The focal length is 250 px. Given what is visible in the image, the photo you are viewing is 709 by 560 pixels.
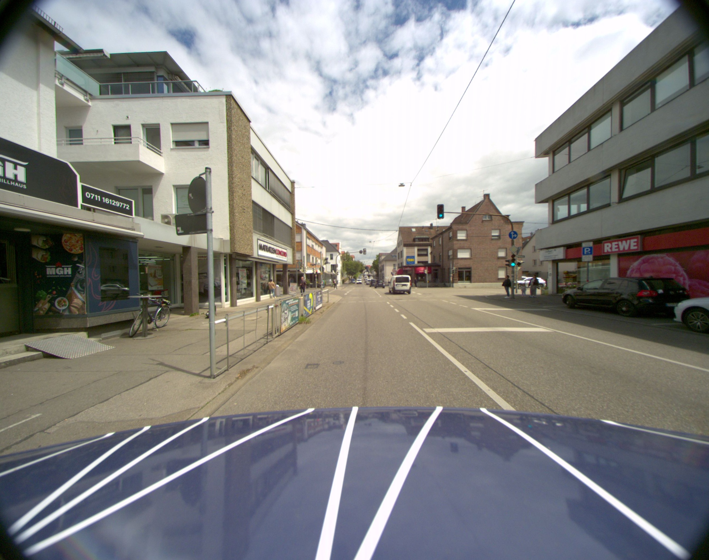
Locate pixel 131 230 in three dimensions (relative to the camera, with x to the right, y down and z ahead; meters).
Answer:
(-6.32, -1.47, 7.00)

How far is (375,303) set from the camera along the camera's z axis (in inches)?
648

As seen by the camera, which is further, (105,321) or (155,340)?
(155,340)

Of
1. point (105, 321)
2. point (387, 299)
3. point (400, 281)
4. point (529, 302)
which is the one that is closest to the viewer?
point (105, 321)

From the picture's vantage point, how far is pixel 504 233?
38548mm

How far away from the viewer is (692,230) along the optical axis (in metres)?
10.2

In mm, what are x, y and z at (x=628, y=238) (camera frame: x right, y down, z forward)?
(13578, -2199, 12395)

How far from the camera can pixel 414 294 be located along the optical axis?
77.8 feet

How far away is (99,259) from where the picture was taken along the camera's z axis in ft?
20.4

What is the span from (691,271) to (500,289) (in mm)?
22498

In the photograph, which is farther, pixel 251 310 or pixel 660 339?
pixel 251 310

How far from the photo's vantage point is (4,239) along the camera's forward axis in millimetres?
5426

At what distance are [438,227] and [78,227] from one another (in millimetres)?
67982

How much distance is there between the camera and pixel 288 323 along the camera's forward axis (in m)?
7.59

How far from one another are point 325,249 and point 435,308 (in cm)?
4811

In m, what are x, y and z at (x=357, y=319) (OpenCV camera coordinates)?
(0.06, 1.53, 10.33)

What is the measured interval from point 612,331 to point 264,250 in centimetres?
1707

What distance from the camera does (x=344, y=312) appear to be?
1291 centimetres

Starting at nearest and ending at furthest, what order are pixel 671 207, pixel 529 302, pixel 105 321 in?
pixel 105 321
pixel 671 207
pixel 529 302

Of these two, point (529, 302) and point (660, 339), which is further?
point (529, 302)

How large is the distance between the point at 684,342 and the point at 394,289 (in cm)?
1838

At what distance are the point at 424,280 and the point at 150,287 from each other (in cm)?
4143

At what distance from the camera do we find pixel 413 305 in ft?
49.3
